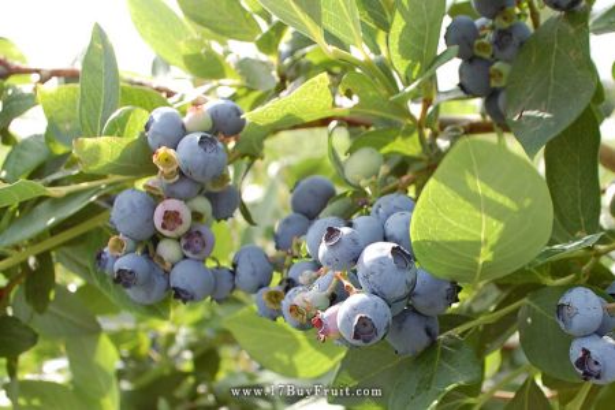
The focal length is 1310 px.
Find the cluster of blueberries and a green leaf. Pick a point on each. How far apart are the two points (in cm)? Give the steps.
Cluster of blueberries: pixel (353, 274), depth ≈ 35.3 cm
Green leaf: pixel (481, 213), depth ≈ 32.1 cm
Offset in the image plane ≈ 3.4 cm
Depth offset = 35.3 − 32.1 = 3.2 cm
Straight-line distance = √(offset in the image plane² + depth offset²) = √(3.4² + 3.2²) = 4.7 cm
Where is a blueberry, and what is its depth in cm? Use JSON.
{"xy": [387, 271], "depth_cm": 33.2}
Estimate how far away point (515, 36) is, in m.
0.447
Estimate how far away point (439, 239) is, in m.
0.333
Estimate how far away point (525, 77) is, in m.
0.429
